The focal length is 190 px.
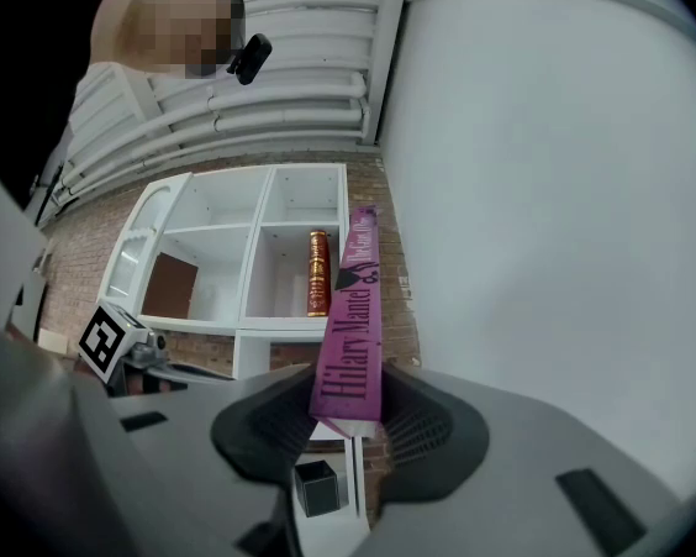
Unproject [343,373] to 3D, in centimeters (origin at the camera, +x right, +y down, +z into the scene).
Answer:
(-0.3, 5.4, 9.9)

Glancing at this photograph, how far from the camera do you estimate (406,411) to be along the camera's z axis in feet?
0.253

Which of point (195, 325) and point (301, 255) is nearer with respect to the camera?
point (195, 325)

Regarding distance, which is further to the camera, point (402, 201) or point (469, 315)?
point (402, 201)

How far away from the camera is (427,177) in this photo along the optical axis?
671 millimetres

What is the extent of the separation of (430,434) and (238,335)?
48.8 centimetres

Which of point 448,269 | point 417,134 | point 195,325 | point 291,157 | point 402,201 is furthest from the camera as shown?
point 291,157

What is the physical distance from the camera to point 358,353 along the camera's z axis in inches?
4.09

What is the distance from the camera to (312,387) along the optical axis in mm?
95

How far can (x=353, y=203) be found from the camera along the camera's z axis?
1.027 m

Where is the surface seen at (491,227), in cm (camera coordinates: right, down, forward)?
(36.1, -12.8, 38.9)

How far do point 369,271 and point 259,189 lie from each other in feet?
2.873

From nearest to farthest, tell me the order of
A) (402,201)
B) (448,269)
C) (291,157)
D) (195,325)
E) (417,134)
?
(195,325) → (448,269) → (417,134) → (402,201) → (291,157)

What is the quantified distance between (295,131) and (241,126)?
1.246ft

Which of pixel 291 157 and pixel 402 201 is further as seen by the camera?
pixel 291 157

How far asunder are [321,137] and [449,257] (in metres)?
1.272

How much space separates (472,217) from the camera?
0.456 meters

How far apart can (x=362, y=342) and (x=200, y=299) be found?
2.798 ft

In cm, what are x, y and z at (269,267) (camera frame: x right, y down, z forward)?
(-28.6, -4.0, 65.4)

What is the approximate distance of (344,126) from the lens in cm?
109.6

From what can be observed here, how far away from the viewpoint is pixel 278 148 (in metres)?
1.218

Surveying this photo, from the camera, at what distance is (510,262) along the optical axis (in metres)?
0.338

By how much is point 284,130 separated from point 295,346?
1364 millimetres
